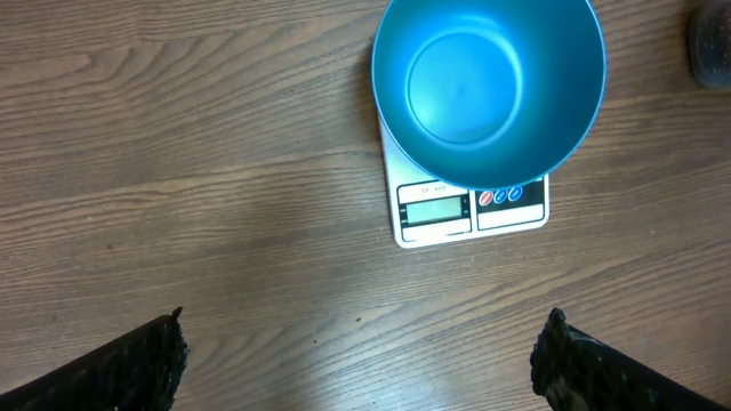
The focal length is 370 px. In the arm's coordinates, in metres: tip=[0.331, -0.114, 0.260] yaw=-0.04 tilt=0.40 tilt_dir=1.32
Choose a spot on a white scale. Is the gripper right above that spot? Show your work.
White scale: pixel (442, 212)
Going straight down, the gripper lands at: (341, 222)
Offset right in the picture: about 0.095 m
Offset up in the picture: about 0.011 m
Picture right, in the arm's axes = (cos(yaw), sin(yaw)) = (cos(-0.04), sin(-0.04)) = (0.999, -0.040)
Picture up, in the arm's axes = (-sin(yaw), cos(yaw)) = (0.040, 0.999)
Move = offset right * picture right + offset up * picture up = 0.095 * (0.999, -0.040) + 0.011 * (0.040, 0.999) = (0.095, 0.007) m
Target = tip + move = (0.331, -0.114) + (0.095, 0.007) = (0.426, -0.107) m
Length of the move = sqrt(0.095^2 + 0.007^2) = 0.095 m
Lined up (within 0.02 m)? 0.095 >= 0.02, so no
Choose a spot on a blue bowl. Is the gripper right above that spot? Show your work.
Blue bowl: pixel (491, 64)
Going straight down, the gripper lands at: (341, 222)
Offset right in the picture: about 0.128 m
Offset up in the picture: about 0.142 m
Picture right, in the arm's axes = (cos(yaw), sin(yaw)) = (cos(-0.04), sin(-0.04)) = (0.999, -0.040)
Picture up, in the arm's axes = (-sin(yaw), cos(yaw)) = (0.040, 0.999)
Move = offset right * picture right + offset up * picture up = 0.128 * (0.999, -0.040) + 0.142 * (0.040, 0.999) = (0.134, 0.137) m
Target = tip + move = (0.331, -0.114) + (0.134, 0.137) = (0.465, 0.023) m
Length of the move = sqrt(0.134^2 + 0.137^2) = 0.192 m
Lined up (within 0.02 m)? 0.192 >= 0.02, so no
